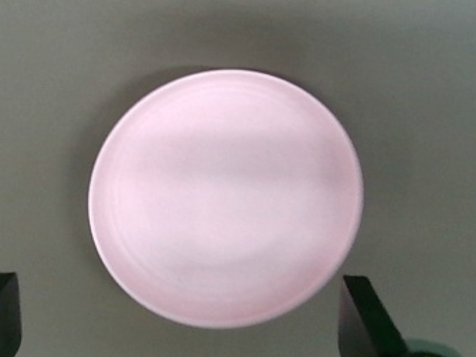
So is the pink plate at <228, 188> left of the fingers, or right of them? right
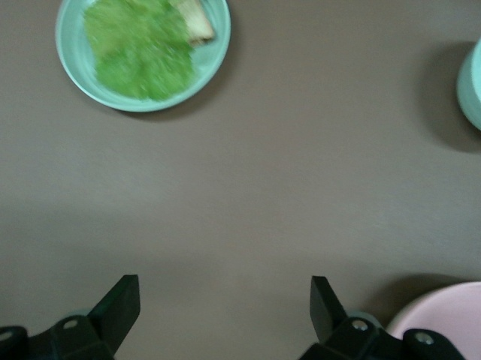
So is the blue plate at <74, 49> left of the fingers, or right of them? left
